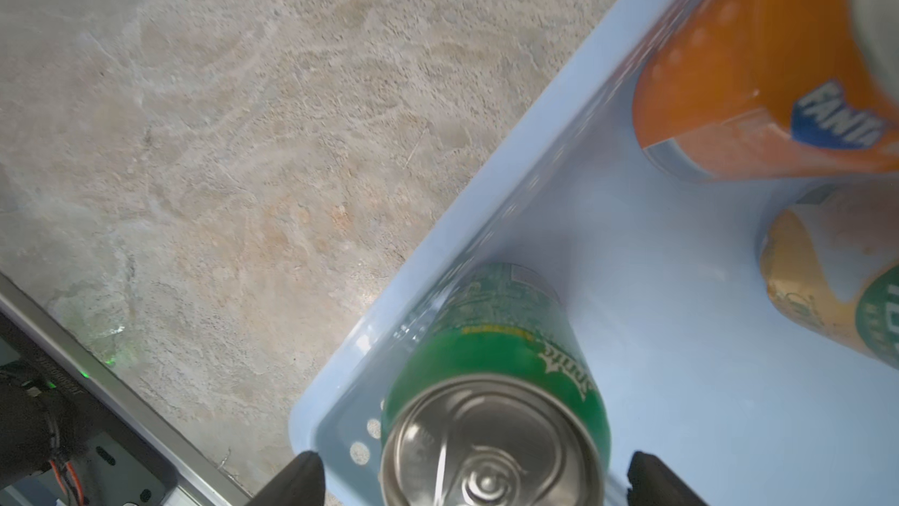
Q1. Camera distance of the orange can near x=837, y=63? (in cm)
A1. 7.0 cm

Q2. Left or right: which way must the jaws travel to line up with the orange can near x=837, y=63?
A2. Right

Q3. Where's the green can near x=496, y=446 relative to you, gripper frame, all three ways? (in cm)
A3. Right 0.4 cm, up 1.1 cm, back 0.3 cm

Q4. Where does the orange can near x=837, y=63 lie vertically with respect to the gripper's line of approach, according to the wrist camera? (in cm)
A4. Up 8.8 cm

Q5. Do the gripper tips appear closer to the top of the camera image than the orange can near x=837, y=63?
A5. No

